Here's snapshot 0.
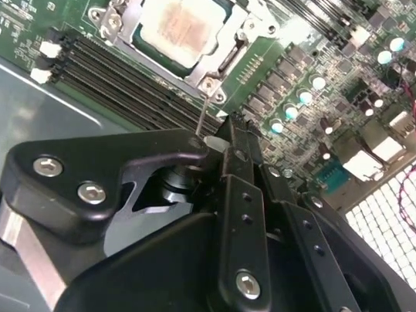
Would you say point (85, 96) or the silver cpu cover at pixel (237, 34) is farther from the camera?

Point (85, 96).

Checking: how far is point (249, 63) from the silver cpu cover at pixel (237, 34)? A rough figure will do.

Roughly 2cm.

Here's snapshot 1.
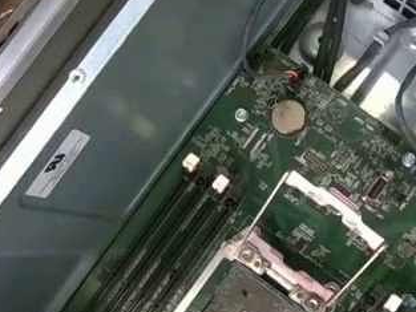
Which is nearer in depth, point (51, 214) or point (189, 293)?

Point (51, 214).

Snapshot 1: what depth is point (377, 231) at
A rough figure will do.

Roughly 29cm.

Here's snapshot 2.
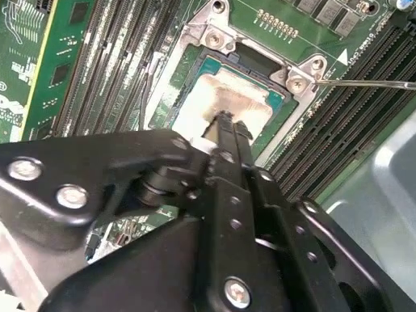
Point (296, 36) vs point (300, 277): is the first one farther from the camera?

Yes.

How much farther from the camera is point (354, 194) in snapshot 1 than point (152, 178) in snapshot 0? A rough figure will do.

19cm.

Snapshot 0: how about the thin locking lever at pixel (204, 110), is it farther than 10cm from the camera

Yes.

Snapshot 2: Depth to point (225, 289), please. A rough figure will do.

Roughly 6cm.

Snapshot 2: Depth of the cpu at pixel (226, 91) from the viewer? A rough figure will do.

Roughly 16cm.

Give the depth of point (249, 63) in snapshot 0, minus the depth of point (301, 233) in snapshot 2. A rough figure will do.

10cm.

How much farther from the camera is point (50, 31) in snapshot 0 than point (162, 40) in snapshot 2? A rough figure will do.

3cm.

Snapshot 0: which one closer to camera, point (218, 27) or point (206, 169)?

Point (206, 169).

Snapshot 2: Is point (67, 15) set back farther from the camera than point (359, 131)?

No.

